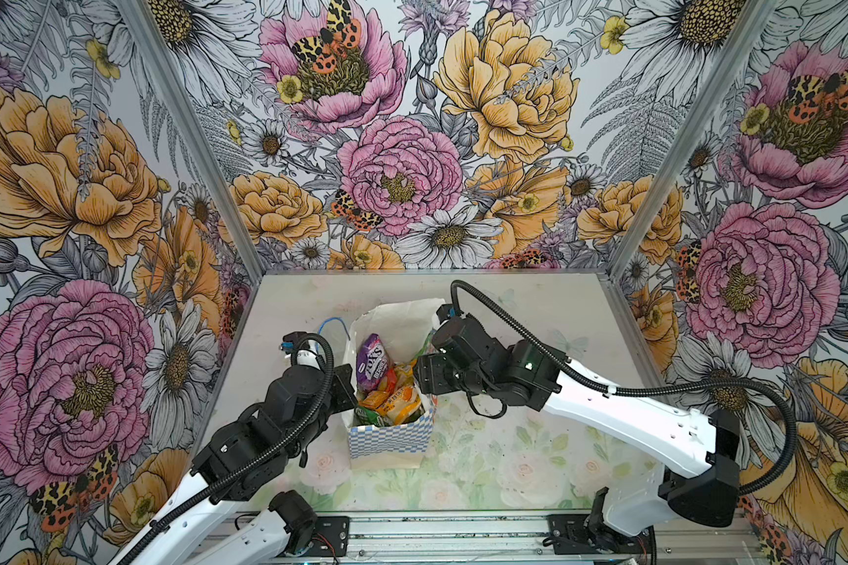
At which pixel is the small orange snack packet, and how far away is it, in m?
(374, 400), 0.805 m
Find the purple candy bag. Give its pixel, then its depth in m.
(373, 364), 0.881 m
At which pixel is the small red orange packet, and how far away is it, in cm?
(391, 380), 83.2 cm
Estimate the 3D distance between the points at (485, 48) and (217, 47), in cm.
56.1
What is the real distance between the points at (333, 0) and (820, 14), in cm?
85.8
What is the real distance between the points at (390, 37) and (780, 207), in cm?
83.4
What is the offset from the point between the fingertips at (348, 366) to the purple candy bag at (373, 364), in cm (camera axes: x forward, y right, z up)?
19.4, 1.9, -2.6
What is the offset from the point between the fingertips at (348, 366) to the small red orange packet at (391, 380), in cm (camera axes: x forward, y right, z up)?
14.5, 6.7, -5.4
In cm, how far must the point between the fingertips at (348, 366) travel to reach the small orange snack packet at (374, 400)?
15.3
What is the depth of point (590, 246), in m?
1.212
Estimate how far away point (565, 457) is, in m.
0.862
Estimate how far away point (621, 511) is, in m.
0.598
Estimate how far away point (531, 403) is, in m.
0.491
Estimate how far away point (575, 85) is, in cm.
84.9
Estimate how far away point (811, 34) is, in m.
0.648
